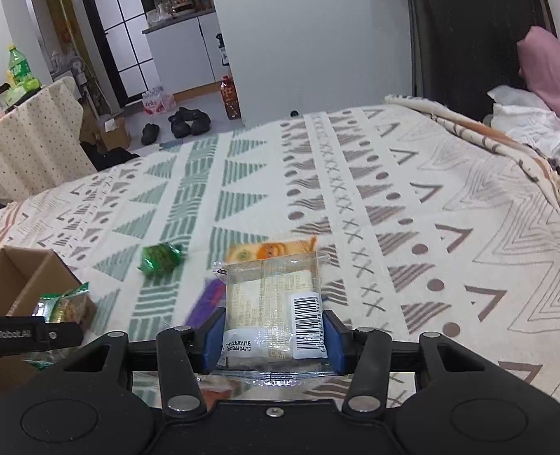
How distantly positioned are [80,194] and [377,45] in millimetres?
1418

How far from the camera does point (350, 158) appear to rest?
1.423ft

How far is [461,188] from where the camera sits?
0.33m

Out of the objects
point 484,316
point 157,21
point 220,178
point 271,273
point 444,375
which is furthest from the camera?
point 157,21

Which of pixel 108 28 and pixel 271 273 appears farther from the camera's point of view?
pixel 108 28

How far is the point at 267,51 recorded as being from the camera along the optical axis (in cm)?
132.4

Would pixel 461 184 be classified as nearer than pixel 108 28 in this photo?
Yes

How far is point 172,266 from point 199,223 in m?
0.08

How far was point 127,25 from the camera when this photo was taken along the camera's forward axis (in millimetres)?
2347

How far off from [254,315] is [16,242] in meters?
0.69

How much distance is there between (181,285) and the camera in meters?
0.32

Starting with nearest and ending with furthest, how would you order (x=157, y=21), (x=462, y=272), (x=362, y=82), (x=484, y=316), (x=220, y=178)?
(x=484, y=316) → (x=462, y=272) → (x=220, y=178) → (x=362, y=82) → (x=157, y=21)

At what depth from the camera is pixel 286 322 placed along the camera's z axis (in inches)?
4.73

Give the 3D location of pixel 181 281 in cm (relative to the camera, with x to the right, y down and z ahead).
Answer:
(-10.8, 5.9, 32.2)

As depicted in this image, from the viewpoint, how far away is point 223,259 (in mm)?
336

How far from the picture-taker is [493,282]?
9.23 inches

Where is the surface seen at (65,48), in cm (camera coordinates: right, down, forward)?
(-221.3, -190.7, 220.9)

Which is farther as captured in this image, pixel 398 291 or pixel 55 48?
pixel 55 48

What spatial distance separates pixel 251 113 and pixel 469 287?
4.931 ft

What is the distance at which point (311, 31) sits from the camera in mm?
1245

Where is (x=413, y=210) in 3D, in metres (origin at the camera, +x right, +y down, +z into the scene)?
(0.152, -0.021, 0.329)

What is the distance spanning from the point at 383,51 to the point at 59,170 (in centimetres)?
148.9

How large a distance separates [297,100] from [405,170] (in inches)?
49.22
